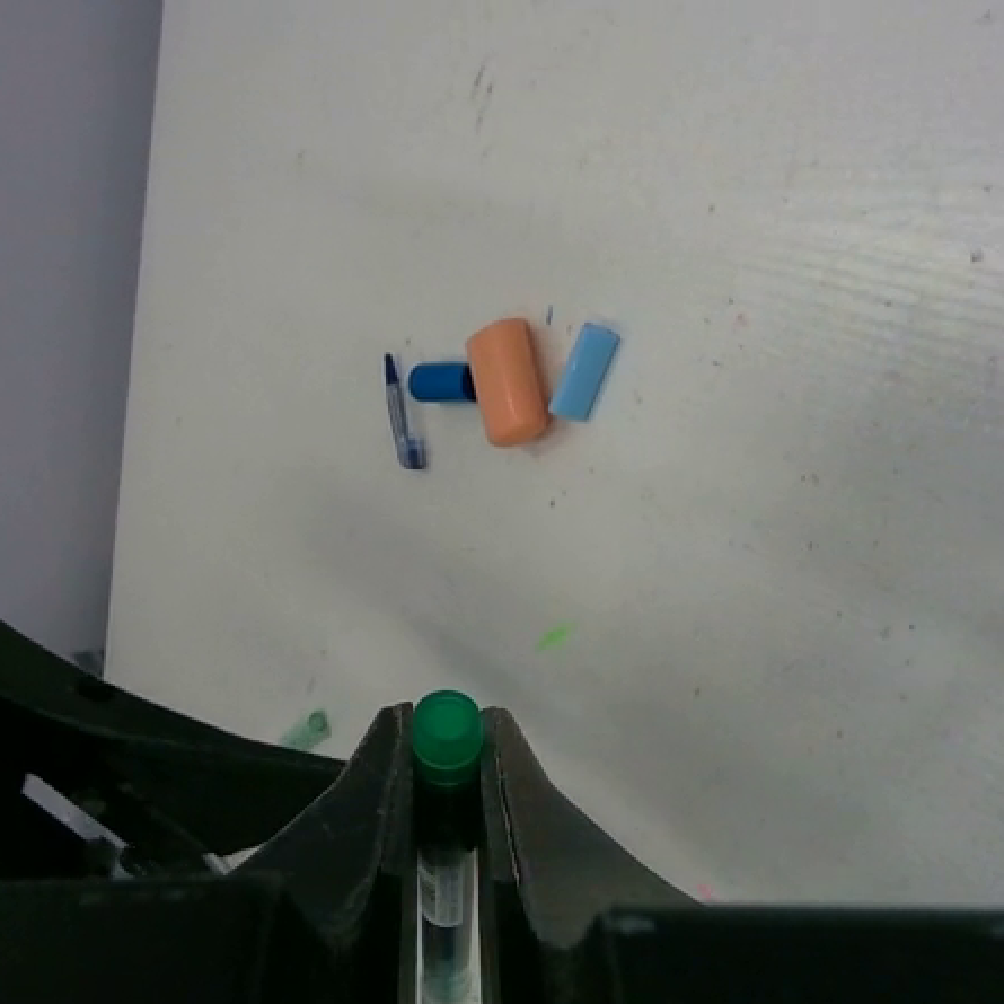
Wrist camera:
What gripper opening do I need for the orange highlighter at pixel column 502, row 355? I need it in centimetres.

Close to 2.2cm.

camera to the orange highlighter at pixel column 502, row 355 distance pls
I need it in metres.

I'd say 0.298m.

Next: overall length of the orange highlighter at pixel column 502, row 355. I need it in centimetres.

I make the orange highlighter at pixel column 502, row 355 about 4.1cm.

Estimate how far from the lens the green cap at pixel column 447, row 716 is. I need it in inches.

It's 4.7in away.

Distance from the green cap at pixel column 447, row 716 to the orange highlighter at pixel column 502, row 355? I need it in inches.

Close to 7.9in.

